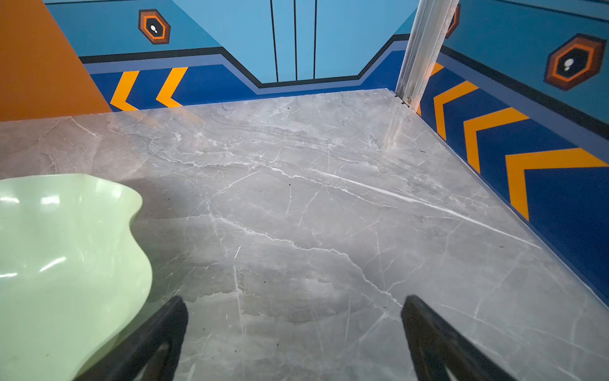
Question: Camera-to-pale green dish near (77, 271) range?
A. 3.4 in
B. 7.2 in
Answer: B

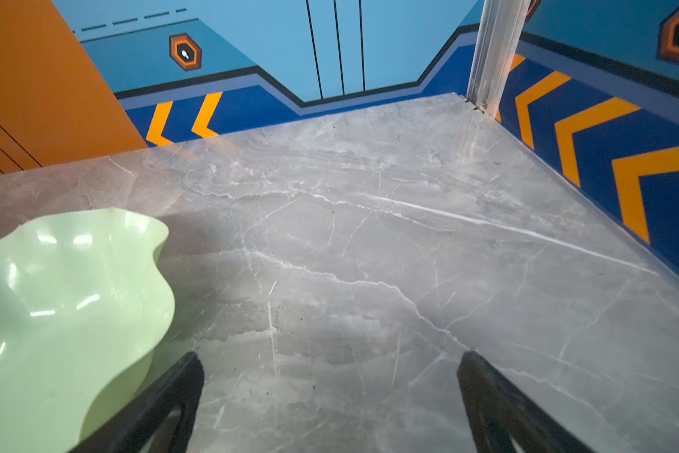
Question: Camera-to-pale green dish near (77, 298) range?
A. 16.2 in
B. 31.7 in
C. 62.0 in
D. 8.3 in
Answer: D

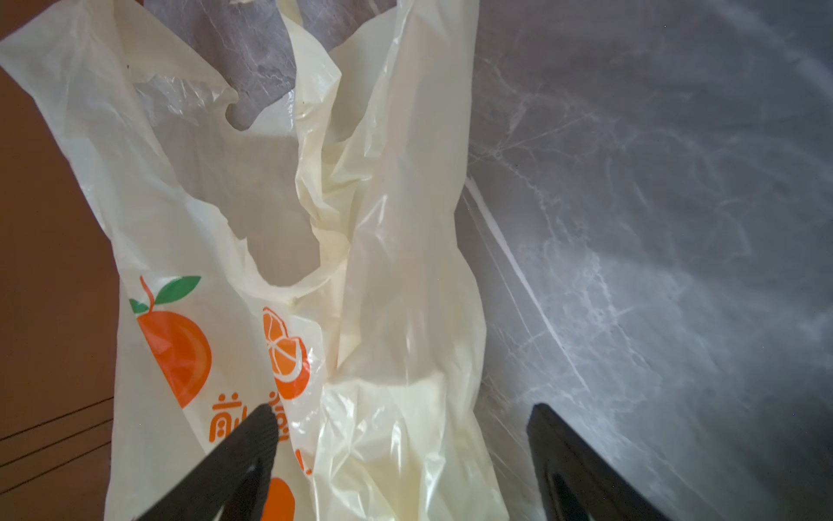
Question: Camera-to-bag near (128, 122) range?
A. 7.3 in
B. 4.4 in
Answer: A

